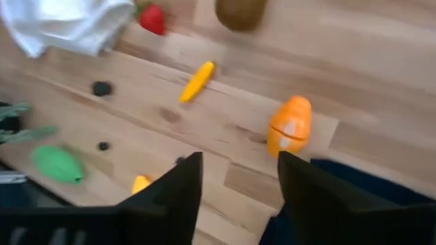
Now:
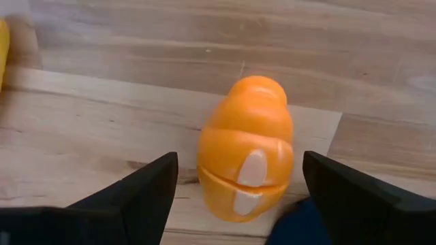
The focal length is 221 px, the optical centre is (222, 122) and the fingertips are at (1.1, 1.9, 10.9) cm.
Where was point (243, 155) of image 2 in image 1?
[287, 122]
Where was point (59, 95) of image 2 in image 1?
[221, 93]
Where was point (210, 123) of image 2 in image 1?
[277, 111]
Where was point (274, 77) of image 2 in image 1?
[309, 98]
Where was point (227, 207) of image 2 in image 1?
[277, 143]
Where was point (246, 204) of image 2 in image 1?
[285, 143]
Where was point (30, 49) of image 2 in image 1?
[217, 73]
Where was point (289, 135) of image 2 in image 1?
[308, 120]
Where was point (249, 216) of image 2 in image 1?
[285, 148]
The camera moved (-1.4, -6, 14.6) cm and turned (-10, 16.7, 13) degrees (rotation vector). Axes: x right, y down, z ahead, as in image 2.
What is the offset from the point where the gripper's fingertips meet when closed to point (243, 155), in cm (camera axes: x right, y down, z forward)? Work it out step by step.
Match in image 1: (287, 122)
Lens distortion: small
Corrected for the turn = (287, 122) rotated by (10, -16.7, -13) degrees = (216, 77)
Shift in y = 77 - 155 = -78 px
Pixels from centre = 77 - 122 = -45 px
Depth = (focal length * move down - pixels from centre * move ahead) / shift = (221 * (-6) - (-45) * 14.6) / (-78) = (-1326 - (-657)) / (-78) = -669 / (-78) = 8.6 cm
Right of the camera = (x - centre x) * depth / focal length = (243 - 222) * 8.6 / 221 = 0.8 cm
Down from the camera = (y - centre y) * depth / focal length = (155 - 122) * 8.6 / 221 = 1.3 cm
Offset = (right, down, depth) - fingertips = (0.8, 1.3, 8.6) - (1.1, 1.9, 10.9) = (-0.3, -0.6, -2.3) cm
Between the fingers? maybe
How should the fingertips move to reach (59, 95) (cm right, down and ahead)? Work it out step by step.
Match in image 1: (221, 93)
Lens distortion: small
Corrected for the turn = (221, 93) rotated by (10, -16.7, -13) degrees = (142, 59)
Shift in x = 142 - 59 = 83 px
Pixels from centre = 142 - 222 = -80 px
Depth = (focal length * move right - pixels from centre * move ahead) / shift = (221 * (-1.4) - (-80) * 14.6) / 83 = (-309.4 - (-1168)) / 83 = 858.6 / 83 = 10.3 cm
Right of the camera = (x - centre x) * depth / focal length = (59 - 222) * 10.3 / 221 = -7.6 cm
Down from the camera = (y - centre y) * depth / focal length = (95 - 122) * 10.3 / 221 = -1.3 cm
Offset = (right, down, depth) - fingertips = (-7.6, -1.3, 10.3) - (1.1, 1.9, 10.9) = (-8.7, -3.2, -0.6) cm
Between the fingers? no
